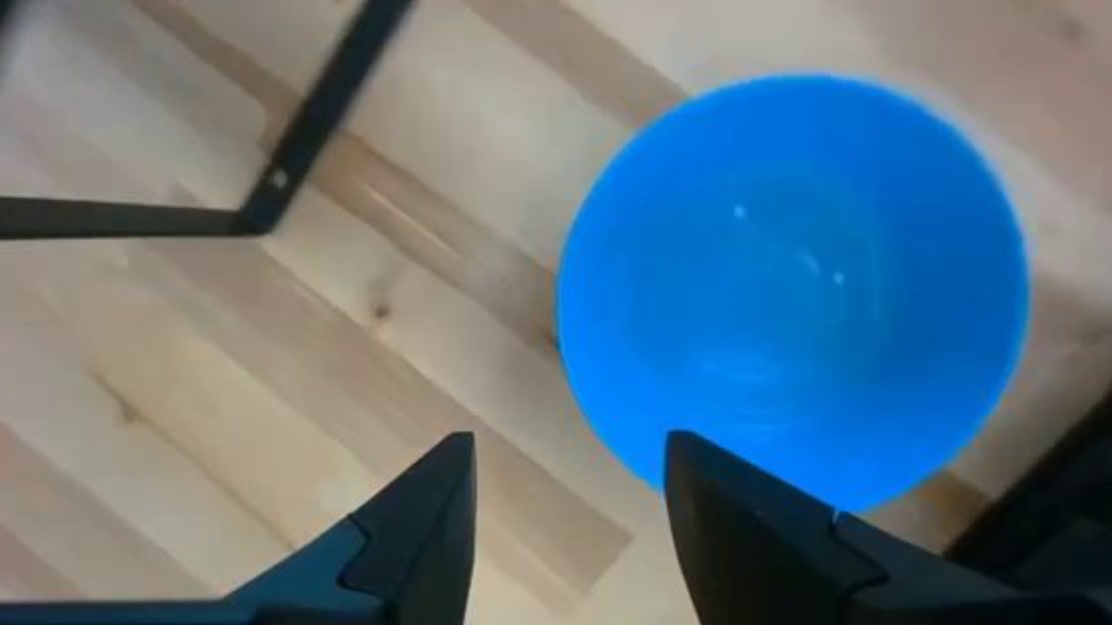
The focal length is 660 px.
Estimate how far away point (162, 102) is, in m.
0.240
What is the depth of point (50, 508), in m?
0.279
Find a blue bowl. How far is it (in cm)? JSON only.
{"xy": [795, 270], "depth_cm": 20.9}
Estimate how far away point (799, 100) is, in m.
0.168
